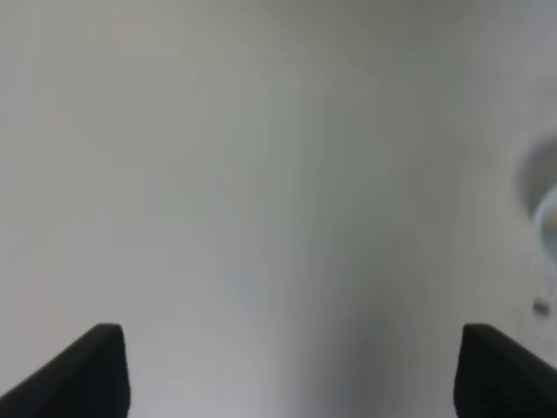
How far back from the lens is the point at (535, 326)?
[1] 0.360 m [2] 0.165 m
1

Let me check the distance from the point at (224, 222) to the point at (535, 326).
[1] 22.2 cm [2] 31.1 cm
1

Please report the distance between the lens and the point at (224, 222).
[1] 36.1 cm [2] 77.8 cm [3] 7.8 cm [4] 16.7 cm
1

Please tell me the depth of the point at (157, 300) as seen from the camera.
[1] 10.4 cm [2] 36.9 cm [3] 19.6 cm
2

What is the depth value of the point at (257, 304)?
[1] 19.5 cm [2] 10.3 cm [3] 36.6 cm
3

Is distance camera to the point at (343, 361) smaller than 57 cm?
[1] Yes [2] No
1

